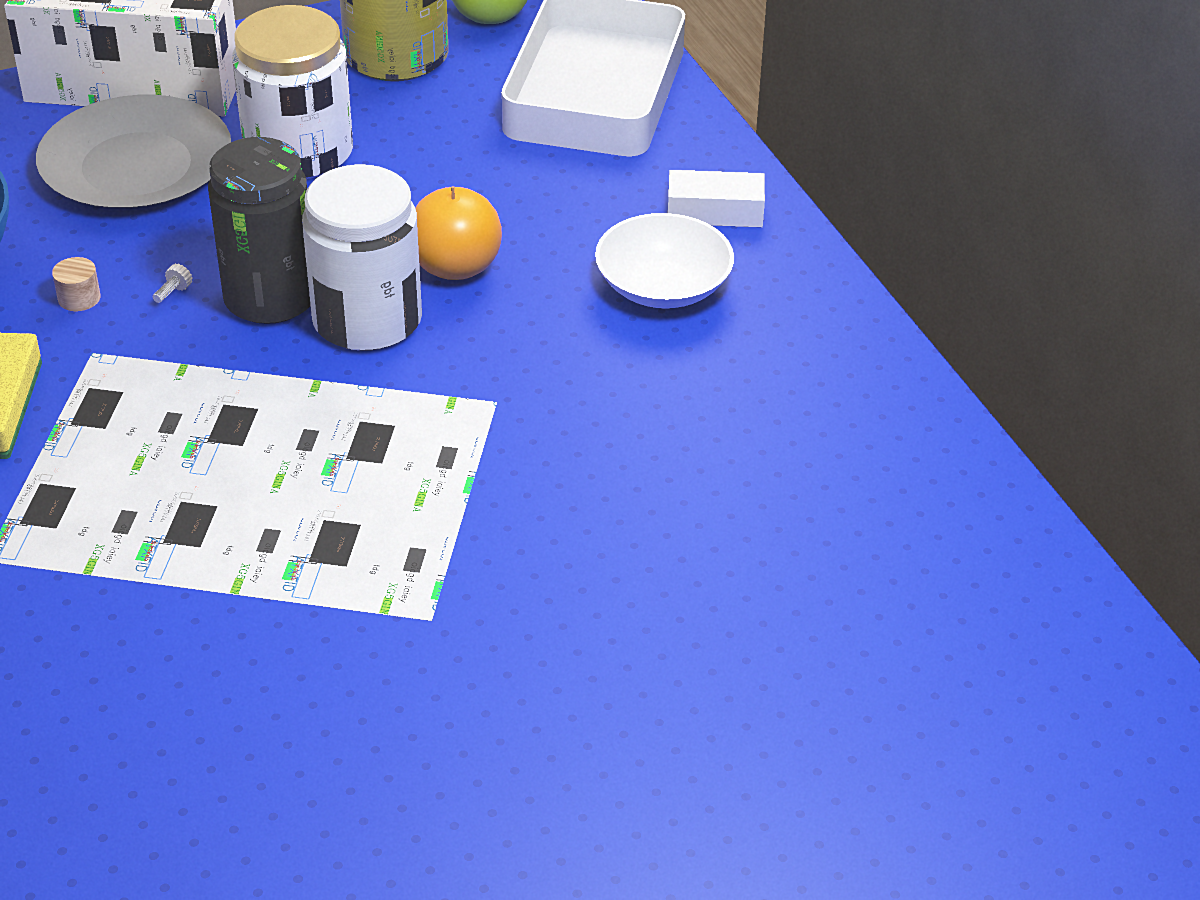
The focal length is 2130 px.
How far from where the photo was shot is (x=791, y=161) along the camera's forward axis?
214.7 centimetres

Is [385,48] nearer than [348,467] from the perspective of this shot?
No

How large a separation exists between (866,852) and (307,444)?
19.27 inches

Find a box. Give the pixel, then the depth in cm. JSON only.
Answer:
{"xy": [718, 197], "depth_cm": 163.5}

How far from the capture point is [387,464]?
4.770 feet

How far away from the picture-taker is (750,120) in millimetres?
3334

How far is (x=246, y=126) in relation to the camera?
65.65 inches

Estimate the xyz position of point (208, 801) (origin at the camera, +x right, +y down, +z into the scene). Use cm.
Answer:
(-22.9, 20.6, 124.6)

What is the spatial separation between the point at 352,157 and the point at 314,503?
0.395 m

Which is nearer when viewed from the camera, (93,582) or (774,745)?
(774,745)

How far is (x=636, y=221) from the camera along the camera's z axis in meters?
1.612

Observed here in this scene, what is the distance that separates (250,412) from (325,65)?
30.6 centimetres

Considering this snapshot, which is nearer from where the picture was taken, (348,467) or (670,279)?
(348,467)

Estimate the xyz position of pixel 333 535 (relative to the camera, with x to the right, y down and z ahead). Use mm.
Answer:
(-176, 56, 1404)

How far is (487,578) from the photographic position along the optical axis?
137.8 centimetres

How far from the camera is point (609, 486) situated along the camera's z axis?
1.442m

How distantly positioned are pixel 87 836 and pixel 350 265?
0.449 m

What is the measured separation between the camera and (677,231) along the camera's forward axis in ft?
5.307
